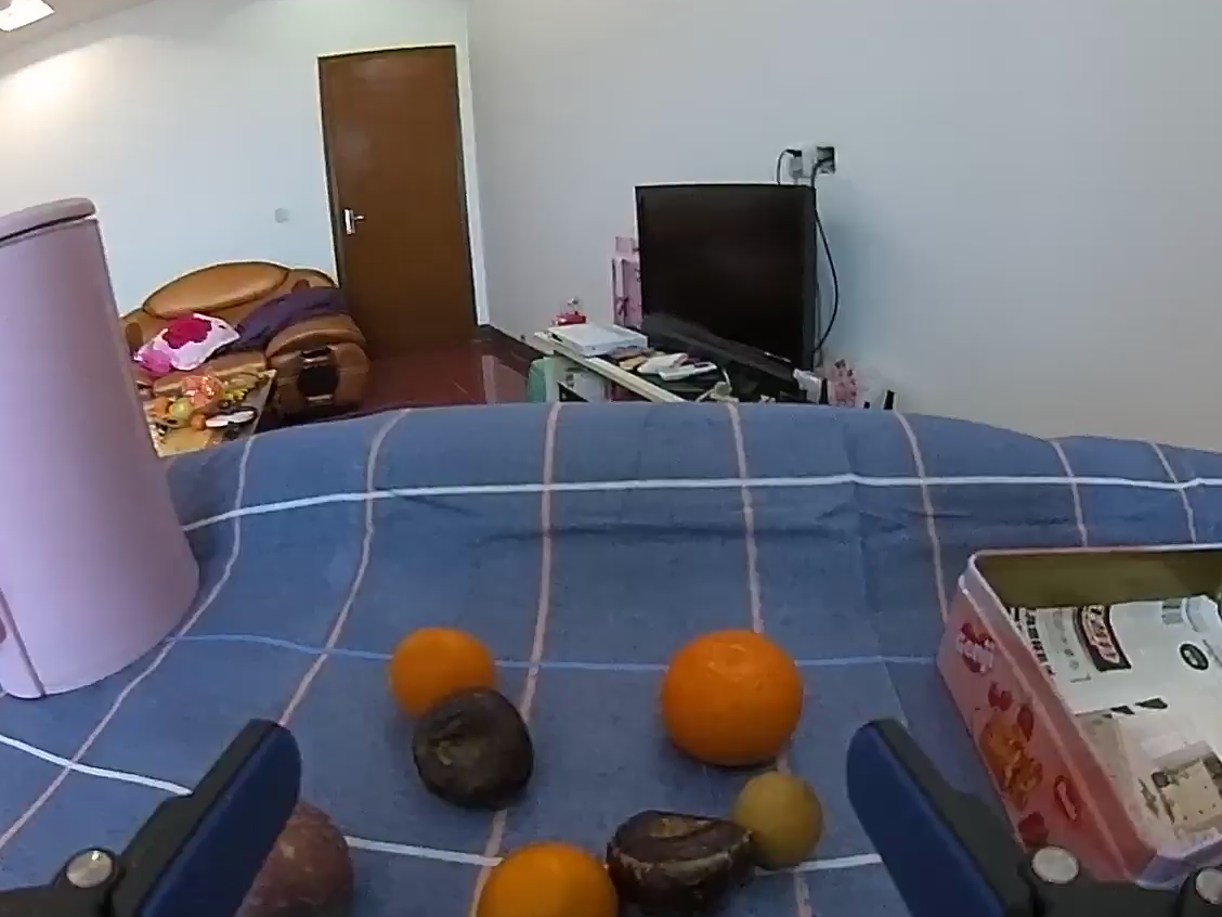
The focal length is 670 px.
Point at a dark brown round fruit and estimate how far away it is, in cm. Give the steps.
Pixel: (471, 741)
Edges: (413, 747), (532, 747)
Apparent span = 532 - 413 = 119 px
Real span ≈ 3.7 cm
Distance = focal length × real span / apparent span = 670 × 3.7 / 119 = 20.8 cm
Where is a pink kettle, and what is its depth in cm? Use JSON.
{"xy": [44, 565], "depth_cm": 22.6}
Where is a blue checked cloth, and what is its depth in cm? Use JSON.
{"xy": [586, 541], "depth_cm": 29.8}
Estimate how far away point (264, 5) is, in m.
2.81
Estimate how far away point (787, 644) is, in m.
0.26
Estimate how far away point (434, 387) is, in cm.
342.2
